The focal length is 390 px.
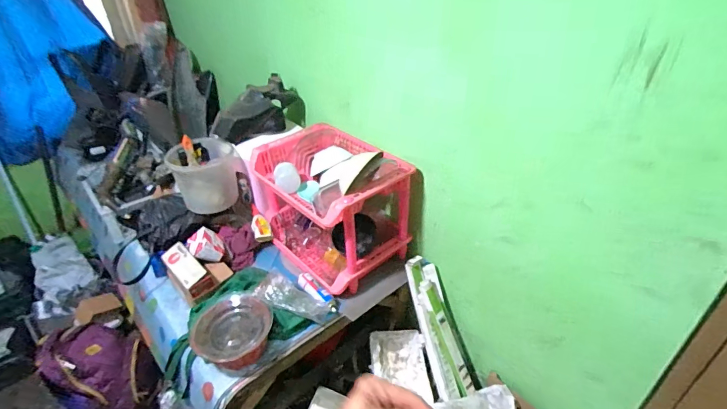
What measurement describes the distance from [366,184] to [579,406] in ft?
2.78

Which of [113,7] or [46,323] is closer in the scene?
[46,323]

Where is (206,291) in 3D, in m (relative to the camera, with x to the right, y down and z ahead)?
(-0.473, 0.260, 1.176)

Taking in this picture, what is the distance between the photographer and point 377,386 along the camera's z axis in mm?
367

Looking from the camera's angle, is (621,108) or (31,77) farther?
(31,77)

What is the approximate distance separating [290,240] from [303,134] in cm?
37.1

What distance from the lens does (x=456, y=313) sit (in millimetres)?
1295

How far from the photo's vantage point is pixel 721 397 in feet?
2.82

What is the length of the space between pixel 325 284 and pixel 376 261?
0.568ft

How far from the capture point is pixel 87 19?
2041 millimetres

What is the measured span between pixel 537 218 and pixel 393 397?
2.314 ft

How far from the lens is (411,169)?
3.681ft

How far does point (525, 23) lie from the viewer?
0.91 m

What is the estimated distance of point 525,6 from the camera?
89.7 cm

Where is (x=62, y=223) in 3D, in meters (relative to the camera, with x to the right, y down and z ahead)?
(-1.601, 0.099, 2.086)

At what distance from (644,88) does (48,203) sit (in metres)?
2.64

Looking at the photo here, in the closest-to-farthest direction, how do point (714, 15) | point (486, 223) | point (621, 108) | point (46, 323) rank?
point (714, 15), point (621, 108), point (486, 223), point (46, 323)

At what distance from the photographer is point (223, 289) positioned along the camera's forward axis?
1.11 m

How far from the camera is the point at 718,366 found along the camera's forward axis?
79.9cm

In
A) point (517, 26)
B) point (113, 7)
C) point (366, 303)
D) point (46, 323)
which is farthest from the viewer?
point (113, 7)

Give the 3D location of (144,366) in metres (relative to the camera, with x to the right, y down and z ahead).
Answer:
(-0.788, 0.581, 1.410)

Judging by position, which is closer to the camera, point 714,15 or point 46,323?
point 714,15

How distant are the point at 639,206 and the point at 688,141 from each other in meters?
0.14
